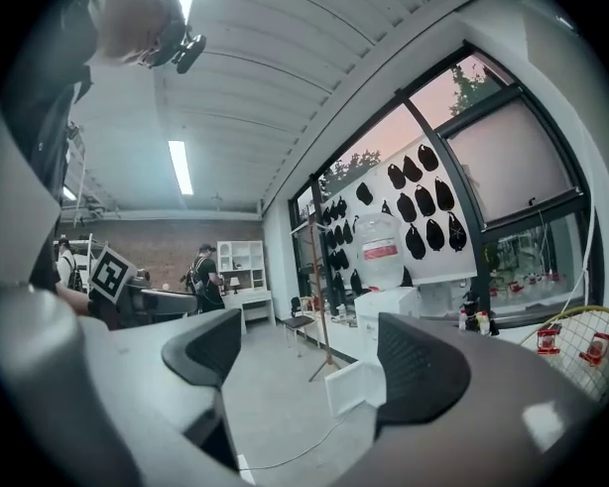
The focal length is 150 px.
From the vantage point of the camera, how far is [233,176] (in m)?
2.542

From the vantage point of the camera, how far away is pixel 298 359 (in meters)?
1.574

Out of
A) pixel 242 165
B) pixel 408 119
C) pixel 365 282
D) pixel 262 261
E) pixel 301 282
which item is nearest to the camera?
pixel 365 282

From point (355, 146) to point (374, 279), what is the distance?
169.9cm

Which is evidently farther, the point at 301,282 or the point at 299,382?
the point at 301,282

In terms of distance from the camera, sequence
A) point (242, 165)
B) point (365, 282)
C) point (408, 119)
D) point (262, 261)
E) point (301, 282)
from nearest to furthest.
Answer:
1. point (365, 282)
2. point (408, 119)
3. point (242, 165)
4. point (301, 282)
5. point (262, 261)

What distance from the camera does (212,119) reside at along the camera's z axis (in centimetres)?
138.2

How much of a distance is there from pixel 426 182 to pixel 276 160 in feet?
7.280

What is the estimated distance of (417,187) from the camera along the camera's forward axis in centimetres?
107.8

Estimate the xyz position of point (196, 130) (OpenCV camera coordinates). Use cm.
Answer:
(-139.8, -145.8, 144.9)

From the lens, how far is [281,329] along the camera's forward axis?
2.702 m

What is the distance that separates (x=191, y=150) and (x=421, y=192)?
2.878 m

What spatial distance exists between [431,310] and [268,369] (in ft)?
5.918

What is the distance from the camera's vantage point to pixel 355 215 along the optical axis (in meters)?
1.720

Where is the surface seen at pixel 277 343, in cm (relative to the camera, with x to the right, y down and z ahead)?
(-43.4, 156.9, 210.4)

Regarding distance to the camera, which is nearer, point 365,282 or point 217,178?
point 365,282

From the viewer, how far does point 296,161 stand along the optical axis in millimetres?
2186

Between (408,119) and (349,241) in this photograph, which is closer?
(408,119)

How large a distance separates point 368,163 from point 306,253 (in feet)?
5.600

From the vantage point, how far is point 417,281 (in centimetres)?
111.8

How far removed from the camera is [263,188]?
314.4 centimetres

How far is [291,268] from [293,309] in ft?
2.557

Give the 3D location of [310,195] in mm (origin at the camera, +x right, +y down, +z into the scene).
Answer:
(113, -851, 2629)
